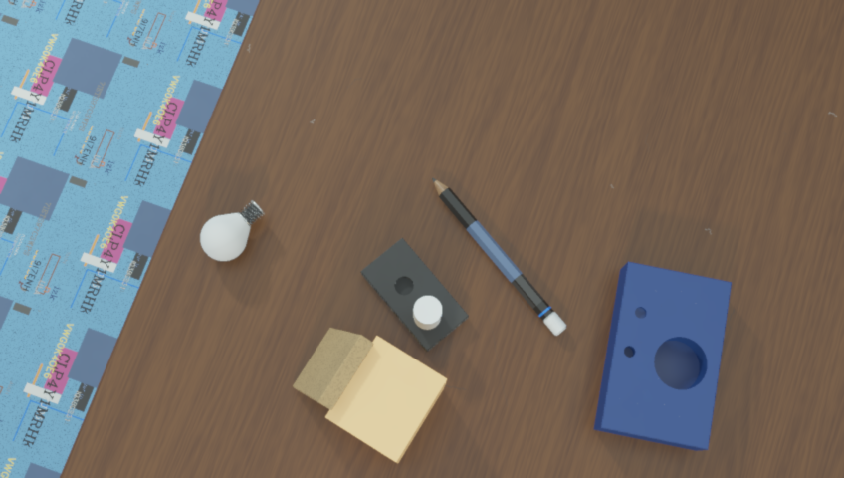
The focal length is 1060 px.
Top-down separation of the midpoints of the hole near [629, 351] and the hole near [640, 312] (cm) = 2.4
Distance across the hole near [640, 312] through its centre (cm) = 0.7
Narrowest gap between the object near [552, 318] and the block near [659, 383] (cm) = 2.7
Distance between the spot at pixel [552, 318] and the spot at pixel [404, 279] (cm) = 9.2
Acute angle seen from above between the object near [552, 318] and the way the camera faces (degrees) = 41
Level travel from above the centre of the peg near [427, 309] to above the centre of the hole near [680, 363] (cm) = 14.8
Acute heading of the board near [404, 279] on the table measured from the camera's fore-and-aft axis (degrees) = 42
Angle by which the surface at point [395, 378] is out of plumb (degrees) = 90
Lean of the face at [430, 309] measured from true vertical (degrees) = 90
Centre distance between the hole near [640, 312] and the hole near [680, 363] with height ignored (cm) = 3.6
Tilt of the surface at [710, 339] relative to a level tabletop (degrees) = 0
